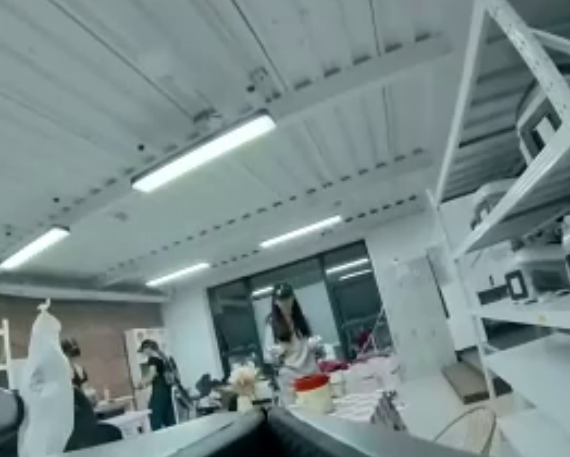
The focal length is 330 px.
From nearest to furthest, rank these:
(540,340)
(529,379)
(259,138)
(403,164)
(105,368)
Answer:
(529,379)
(540,340)
(259,138)
(403,164)
(105,368)

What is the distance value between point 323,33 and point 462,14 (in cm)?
102.3

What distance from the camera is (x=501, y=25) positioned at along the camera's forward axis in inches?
27.17

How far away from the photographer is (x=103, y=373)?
14.676 feet

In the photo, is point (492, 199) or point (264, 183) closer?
point (492, 199)

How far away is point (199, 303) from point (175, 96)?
136.46 inches

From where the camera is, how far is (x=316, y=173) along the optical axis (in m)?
3.885

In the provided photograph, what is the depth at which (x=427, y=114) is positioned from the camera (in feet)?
10.324

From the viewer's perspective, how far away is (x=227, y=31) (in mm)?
1827

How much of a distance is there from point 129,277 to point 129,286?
0.291 meters

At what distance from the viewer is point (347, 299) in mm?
5100

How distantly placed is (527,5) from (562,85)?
0.371 meters

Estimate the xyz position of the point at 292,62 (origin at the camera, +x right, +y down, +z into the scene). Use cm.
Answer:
(5.8, -117.0, 220.1)

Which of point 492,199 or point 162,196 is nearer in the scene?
point 492,199

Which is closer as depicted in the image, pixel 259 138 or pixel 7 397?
pixel 7 397

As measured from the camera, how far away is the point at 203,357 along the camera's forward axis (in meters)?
4.647

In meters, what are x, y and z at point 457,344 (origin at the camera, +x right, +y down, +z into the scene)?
(2.594, 1.702, 4.430)

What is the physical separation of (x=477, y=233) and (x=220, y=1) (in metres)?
1.828

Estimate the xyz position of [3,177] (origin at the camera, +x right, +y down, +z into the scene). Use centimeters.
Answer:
(-243.8, -48.5, 232.4)

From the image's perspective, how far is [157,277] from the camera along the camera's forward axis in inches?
185.86

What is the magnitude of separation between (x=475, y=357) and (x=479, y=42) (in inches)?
174.32

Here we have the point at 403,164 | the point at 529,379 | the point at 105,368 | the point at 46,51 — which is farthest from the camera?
the point at 105,368

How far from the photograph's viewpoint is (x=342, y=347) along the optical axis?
482.1 centimetres
